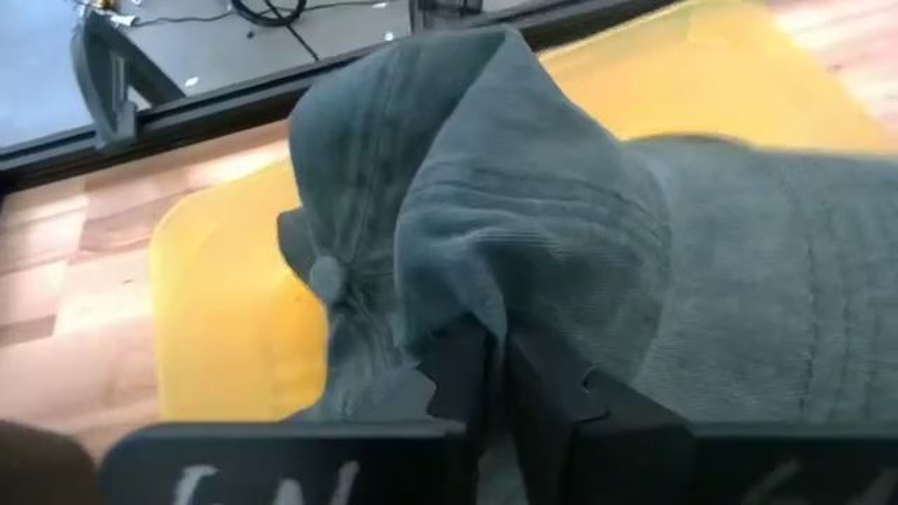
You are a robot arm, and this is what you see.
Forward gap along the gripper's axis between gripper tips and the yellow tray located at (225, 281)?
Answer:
That'd be 4 in.
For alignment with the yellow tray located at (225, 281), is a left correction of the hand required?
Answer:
yes
